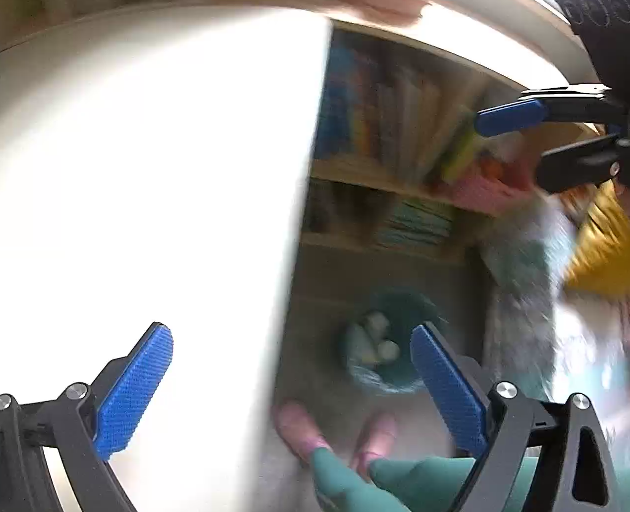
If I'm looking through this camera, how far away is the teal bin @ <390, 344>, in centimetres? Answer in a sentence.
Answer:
From where the picture was taken, the teal bin @ <390, 344> is about 81.0 centimetres away.
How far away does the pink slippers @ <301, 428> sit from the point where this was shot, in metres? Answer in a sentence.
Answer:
The depth of the pink slippers @ <301, 428> is 0.746 metres.
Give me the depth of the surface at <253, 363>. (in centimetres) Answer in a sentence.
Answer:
The z-distance from the camera to the surface at <253, 363> is 14.6 centimetres.
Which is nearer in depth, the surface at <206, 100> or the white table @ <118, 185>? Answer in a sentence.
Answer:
The surface at <206, 100> and the white table @ <118, 185> differ in depth, and the closer of them is the white table @ <118, 185>.
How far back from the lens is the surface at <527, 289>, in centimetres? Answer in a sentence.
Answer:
The z-distance from the camera to the surface at <527, 289> is 64.9 centimetres.
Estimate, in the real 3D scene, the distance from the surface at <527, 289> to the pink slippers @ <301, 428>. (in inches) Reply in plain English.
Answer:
Straight-line distance, the surface at <527, 289> to the pink slippers @ <301, 428>: 27.8 inches.
